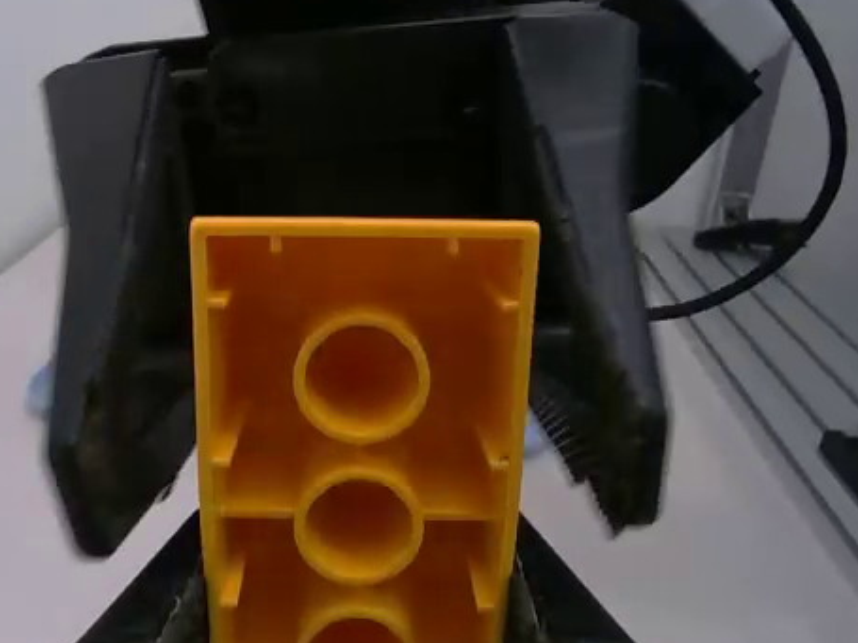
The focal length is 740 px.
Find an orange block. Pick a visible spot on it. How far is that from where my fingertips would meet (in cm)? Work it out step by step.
Where the fingertips would meet: at (348, 549), depth ~ 9.5 cm
Orange block: at (363, 342), depth ~ 8.1 cm
Forward = object depth - fingertip depth = 8.1 - 9.5 = -1.4 cm
Right of the fingertips ~ 0.2 cm
Down from the fingertips ~ -2.8 cm
Total distance = sqrt(forward**2 + right**2 + down**2) = sqrt((-1.4)**2 + 0.2**2 + (-2.8)**2) = 3.1 cm
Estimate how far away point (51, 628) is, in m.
0.365
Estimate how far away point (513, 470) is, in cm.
7.5
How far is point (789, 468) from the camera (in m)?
0.479
